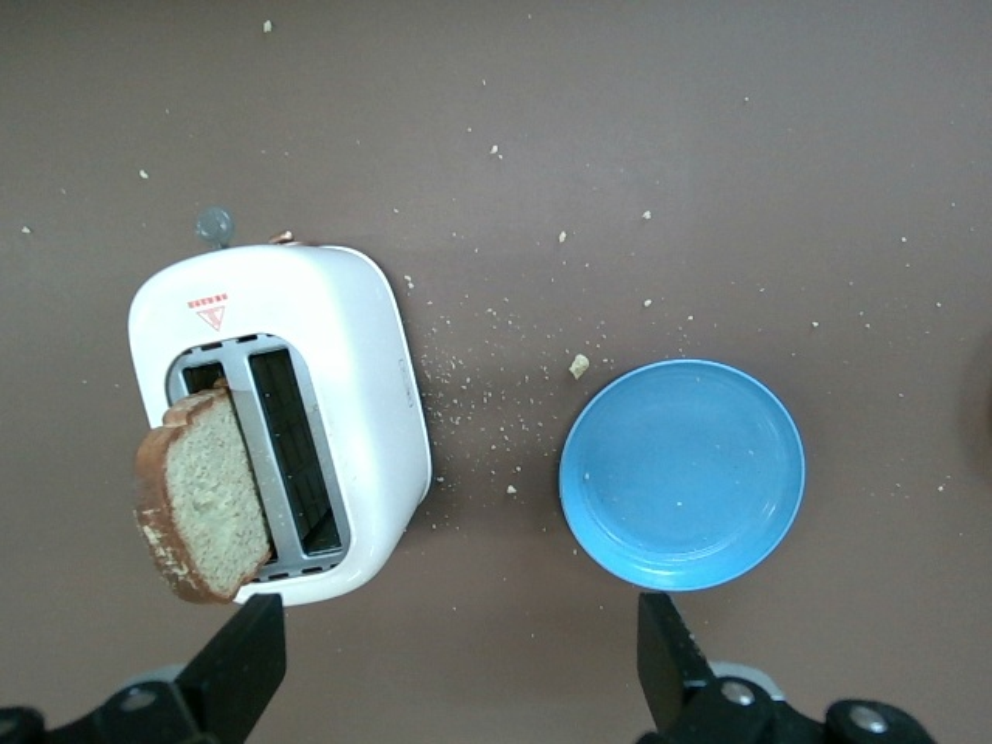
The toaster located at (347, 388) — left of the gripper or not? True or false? True
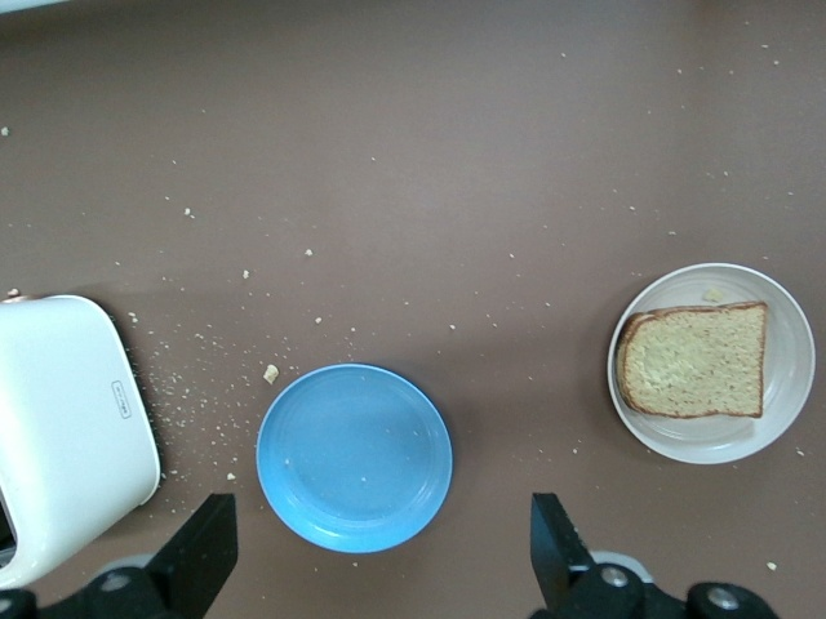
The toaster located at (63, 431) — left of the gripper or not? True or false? True
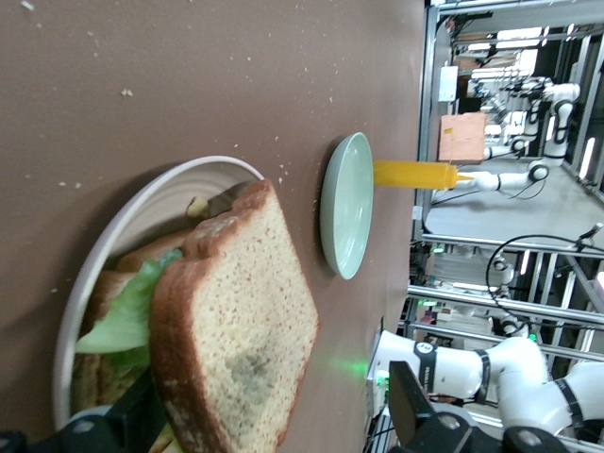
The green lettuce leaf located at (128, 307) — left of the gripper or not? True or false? True
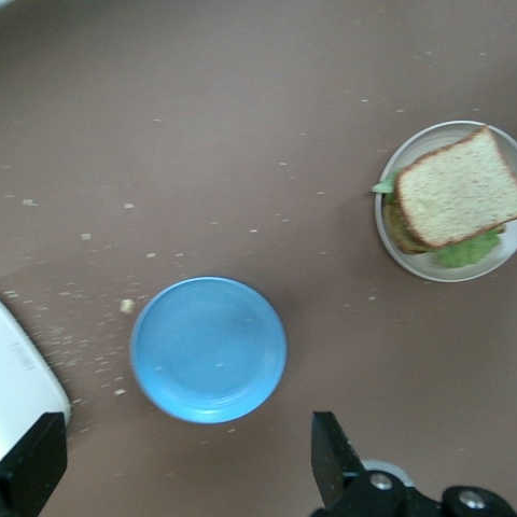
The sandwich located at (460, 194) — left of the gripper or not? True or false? False
